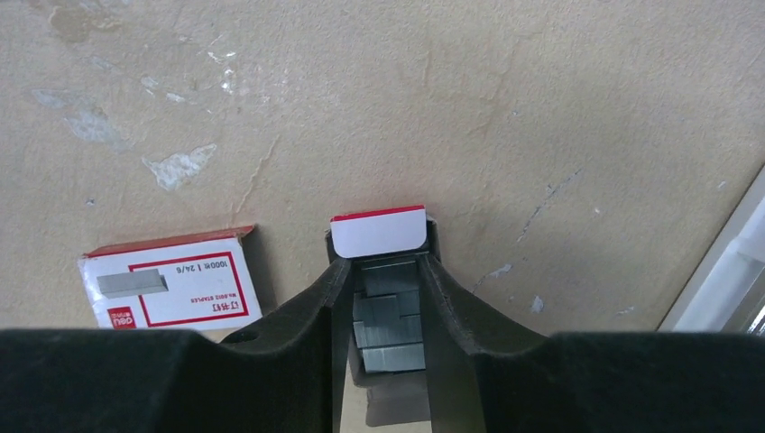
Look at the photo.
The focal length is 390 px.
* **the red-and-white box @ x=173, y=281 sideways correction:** 0.082m left.
